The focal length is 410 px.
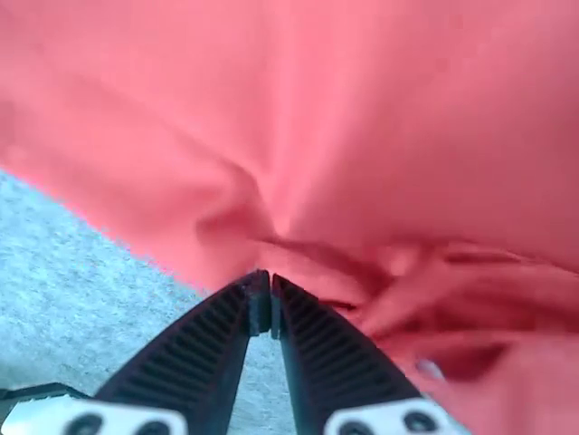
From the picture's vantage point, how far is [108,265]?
0.588 ft

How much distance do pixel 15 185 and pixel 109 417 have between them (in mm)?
123

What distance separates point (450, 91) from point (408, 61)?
0.016m

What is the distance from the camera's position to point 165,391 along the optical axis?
8.2 centimetres

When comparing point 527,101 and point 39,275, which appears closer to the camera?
point 527,101

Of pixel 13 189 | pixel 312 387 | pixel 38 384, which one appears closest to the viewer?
pixel 312 387

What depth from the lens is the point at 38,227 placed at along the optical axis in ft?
0.561

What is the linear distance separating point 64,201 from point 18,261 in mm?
51

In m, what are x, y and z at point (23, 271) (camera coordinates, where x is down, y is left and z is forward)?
(0.026, 0.120, 0.188)

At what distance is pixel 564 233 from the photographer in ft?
0.458

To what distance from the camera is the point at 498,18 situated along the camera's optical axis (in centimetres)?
11.0

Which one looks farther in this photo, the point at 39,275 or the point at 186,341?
the point at 39,275

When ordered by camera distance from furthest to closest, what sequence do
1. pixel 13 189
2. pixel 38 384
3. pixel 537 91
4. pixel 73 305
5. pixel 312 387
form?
pixel 38 384 → pixel 73 305 → pixel 13 189 → pixel 537 91 → pixel 312 387

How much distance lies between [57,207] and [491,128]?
0.159 m

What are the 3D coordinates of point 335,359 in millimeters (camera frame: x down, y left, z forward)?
(33, -11, 93)

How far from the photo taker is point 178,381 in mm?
85

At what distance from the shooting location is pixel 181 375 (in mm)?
87

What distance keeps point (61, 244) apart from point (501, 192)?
0.172 metres

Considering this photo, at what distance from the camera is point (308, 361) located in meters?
0.093

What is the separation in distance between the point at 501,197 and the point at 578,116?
3.2 centimetres

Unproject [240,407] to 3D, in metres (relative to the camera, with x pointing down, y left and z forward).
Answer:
(0.109, 0.025, 0.232)

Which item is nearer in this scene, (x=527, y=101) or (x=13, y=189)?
(x=527, y=101)

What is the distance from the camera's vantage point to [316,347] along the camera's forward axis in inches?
3.84
